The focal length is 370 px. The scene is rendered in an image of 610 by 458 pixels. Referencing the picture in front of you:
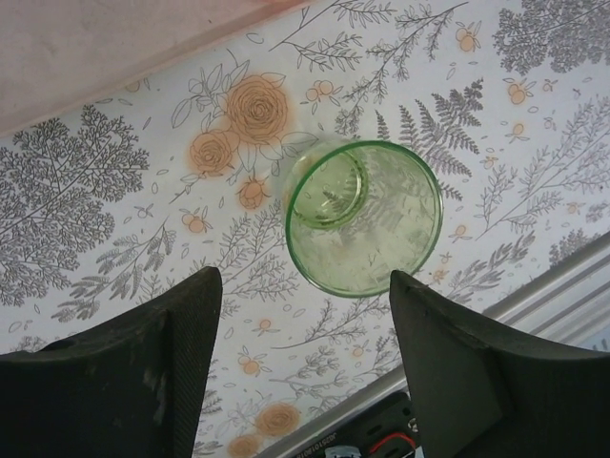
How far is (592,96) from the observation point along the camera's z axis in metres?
0.291

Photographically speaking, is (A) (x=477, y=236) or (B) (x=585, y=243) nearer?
(A) (x=477, y=236)

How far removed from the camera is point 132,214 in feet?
0.830

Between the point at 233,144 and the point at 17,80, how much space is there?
0.416 ft

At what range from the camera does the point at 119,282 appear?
26.6cm

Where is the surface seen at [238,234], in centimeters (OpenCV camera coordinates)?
(-4.6, 0.3, 27.2)

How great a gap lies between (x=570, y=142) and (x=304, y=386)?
0.303 m

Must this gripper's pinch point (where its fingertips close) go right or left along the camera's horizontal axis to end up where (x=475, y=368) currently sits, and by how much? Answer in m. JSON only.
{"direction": "right", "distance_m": 0.033}

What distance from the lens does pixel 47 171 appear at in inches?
9.21

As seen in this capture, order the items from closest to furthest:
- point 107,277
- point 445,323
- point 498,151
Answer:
point 445,323 → point 107,277 → point 498,151

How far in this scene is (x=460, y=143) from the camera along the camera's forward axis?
0.282m

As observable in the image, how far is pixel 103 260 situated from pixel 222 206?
0.300 feet

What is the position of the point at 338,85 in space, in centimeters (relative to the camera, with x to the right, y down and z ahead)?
(2.5, -9.7, 25.1)

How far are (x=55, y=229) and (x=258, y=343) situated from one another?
0.170m

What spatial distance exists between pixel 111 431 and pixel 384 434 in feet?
1.127

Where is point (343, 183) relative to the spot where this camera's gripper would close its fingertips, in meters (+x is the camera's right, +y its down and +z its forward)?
(0.030, -0.053, 0.125)

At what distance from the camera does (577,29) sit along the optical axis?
271mm

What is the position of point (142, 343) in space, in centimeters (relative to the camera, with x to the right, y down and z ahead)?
(-3.4, 2.4, 8.0)

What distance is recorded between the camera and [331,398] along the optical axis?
0.340m

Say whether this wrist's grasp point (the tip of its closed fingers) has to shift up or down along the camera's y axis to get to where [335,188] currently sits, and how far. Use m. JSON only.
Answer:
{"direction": "up", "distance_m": 0.049}

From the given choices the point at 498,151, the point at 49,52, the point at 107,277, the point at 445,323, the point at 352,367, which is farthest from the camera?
the point at 352,367

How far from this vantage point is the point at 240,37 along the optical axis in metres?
0.230

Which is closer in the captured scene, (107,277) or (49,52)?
(49,52)

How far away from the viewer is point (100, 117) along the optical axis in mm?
230

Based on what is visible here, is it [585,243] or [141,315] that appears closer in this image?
[141,315]

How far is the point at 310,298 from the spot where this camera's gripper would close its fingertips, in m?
0.156

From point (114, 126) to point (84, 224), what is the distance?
0.070m
